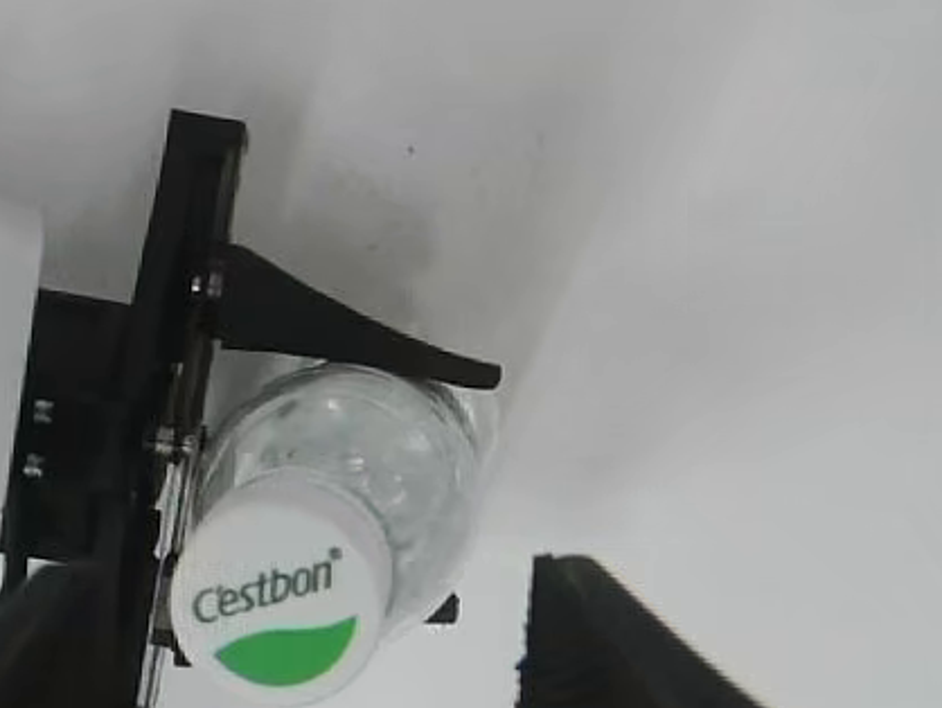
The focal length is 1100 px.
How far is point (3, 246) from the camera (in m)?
0.19
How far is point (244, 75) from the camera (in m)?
0.32
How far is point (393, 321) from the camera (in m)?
0.33
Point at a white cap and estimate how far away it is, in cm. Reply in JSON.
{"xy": [282, 576], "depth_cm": 16.2}
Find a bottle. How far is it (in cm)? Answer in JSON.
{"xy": [336, 492], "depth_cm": 16.4}
